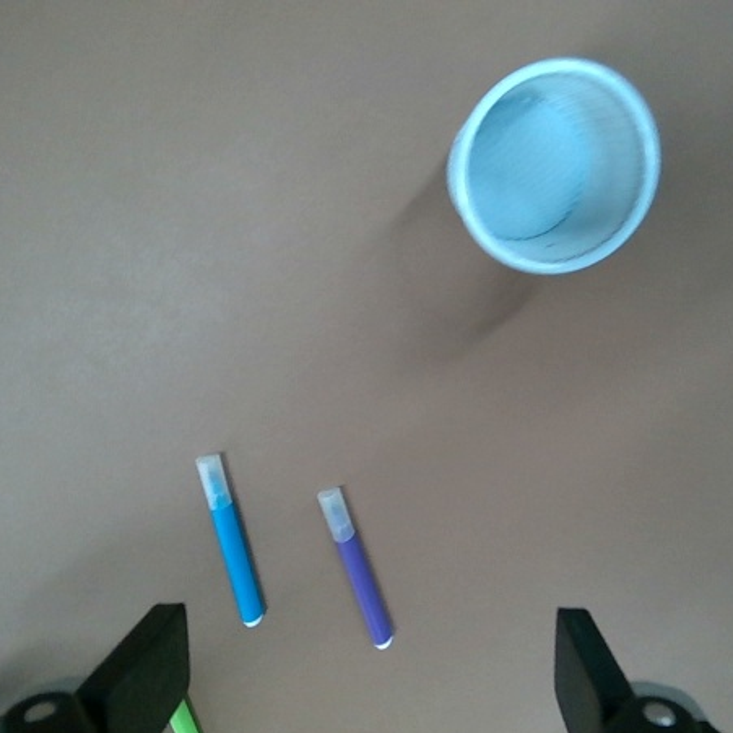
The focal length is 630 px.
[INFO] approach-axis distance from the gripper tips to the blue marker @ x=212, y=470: 250 mm.
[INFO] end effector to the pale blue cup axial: 217 mm.
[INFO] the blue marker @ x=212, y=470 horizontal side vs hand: Left.
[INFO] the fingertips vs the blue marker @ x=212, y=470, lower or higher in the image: Lower.
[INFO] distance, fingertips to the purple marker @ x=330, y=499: 264 mm.
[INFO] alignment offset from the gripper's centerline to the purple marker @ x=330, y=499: Left by 47 mm; down by 42 mm.
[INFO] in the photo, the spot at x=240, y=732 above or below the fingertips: Below.
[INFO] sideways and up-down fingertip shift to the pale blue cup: Right by 90 mm; up by 170 mm.
